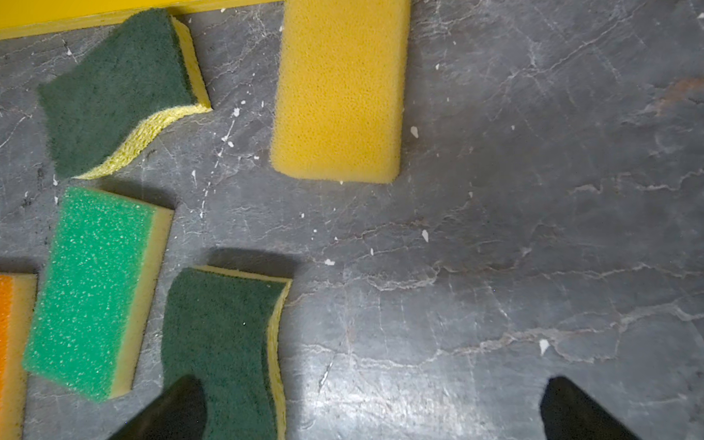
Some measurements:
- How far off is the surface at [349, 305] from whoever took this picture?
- 8.2 inches.
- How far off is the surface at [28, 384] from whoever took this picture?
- 10.8 inches.
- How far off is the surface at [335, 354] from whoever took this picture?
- 8.3 inches.
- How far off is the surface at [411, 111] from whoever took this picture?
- 7.9 inches.
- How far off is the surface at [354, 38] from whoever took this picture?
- 7.3 inches.
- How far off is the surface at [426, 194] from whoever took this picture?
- 7.7 inches.
